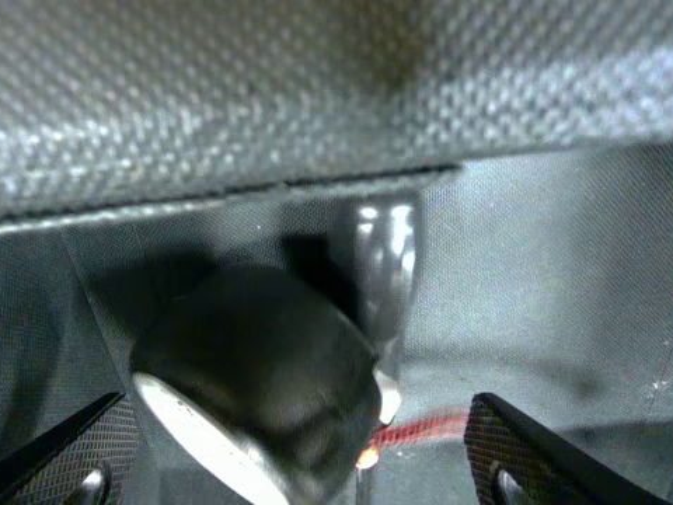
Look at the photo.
**Question:** Need the closer of pixel <244, 483> and pixel <272, 268> to the camera.
**Answer:** Pixel <244, 483>.

**Question:** 2 inches: is pixel <330, 341> farther than that from the camera? Answer yes or no.
**Answer:** Yes.

**Question:** What is the range offset of pixel <340, 205> behind pixel <492, 431>, in inches?
**Answer:** 1.1 inches.

**Question:** How much distance separates the camera from pixel <502, 162>, in inches?
**Answer:** 4.5 inches.

**Question:** What's the camera depth reading for pixel <118, 241>, in inches?
**Answer:** 4.6 inches.

